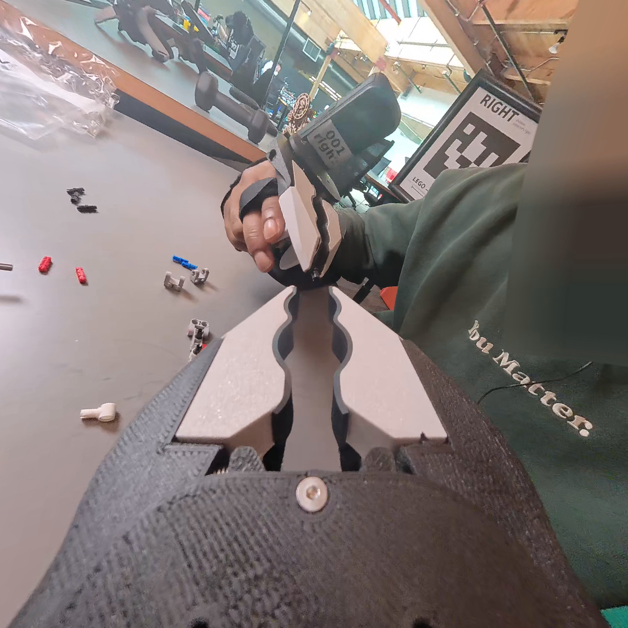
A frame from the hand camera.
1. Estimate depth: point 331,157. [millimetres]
About 264 mm from the camera.
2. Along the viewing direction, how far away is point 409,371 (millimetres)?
It's roughly 82 mm from the lens.
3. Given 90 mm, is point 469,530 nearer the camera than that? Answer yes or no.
yes
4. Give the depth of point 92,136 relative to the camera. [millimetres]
Point 92,136 sits about 371 mm away.
